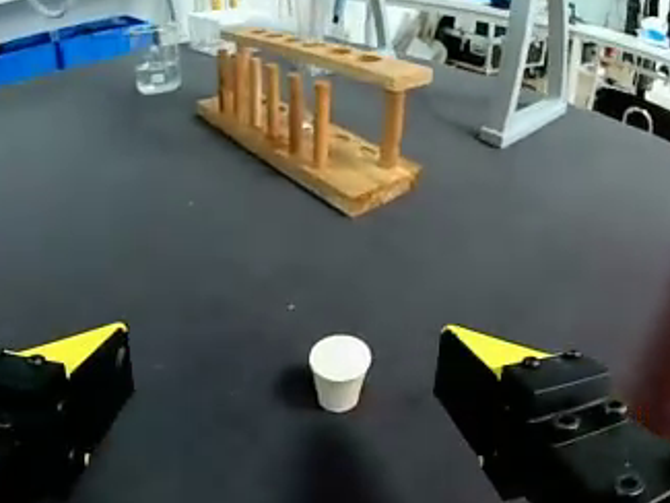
How much farther the spot at pixel (190, 151) is than the spot at pixel (409, 77) from the camera: 10.3 cm.
Of the spot at pixel (9, 155) and the spot at pixel (526, 223), the more distant from the viewpoint is the spot at pixel (9, 155).
The camera is separated from the spot at pixel (370, 436) by 14.9 cm.
From where the picture was taken, the spot at pixel (654, 221) is about 25.5 cm away.
The distance between the lens and the spot at pixel (44, 264) is 21.5 cm.
The estimated distance from the spot at pixel (9, 155) to the spot at pixel (370, 436) is 41.1 cm.
